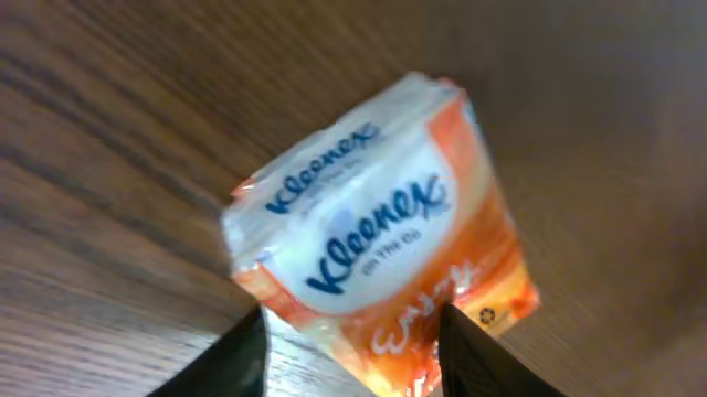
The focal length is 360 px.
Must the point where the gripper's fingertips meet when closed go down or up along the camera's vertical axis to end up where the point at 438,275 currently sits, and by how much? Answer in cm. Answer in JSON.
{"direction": "up", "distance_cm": 1.7}

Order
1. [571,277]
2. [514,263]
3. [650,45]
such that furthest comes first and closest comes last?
1. [571,277]
2. [650,45]
3. [514,263]

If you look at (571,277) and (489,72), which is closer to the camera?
(489,72)

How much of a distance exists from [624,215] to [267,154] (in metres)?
0.161

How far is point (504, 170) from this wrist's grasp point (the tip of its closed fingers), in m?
0.069

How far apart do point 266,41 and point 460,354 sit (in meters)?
0.076

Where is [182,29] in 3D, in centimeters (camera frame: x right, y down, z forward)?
(-3.2, -3.2, 6.6)

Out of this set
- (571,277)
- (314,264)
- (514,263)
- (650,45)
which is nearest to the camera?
(314,264)

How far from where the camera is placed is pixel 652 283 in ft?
0.654

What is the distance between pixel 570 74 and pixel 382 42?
0.222ft

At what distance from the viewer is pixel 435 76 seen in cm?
9.2

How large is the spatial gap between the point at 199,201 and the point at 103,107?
25mm

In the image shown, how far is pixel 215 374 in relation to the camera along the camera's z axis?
0.062 m

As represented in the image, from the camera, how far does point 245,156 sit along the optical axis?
80mm

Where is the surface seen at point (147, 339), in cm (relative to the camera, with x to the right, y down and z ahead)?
(-5.1, 3.4, 8.7)

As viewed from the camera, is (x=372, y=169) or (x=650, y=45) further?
(x=650, y=45)

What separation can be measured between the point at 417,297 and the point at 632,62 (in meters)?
0.115

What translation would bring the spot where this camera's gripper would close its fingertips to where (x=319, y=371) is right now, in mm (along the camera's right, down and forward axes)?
(-10, 22, 21)

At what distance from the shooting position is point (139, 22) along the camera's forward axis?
0.063m

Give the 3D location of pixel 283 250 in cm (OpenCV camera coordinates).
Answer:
(-1.2, 0.9, 6.3)

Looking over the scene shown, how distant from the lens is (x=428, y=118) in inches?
2.65

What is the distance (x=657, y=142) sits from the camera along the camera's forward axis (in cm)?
14.7

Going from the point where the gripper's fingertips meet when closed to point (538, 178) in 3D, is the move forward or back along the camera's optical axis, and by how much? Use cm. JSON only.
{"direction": "forward", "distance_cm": 2.9}

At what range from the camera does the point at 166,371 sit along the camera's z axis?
0.092 m

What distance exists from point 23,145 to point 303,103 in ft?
0.170

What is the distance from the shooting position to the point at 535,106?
111mm

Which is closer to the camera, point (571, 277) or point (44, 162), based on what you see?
point (44, 162)
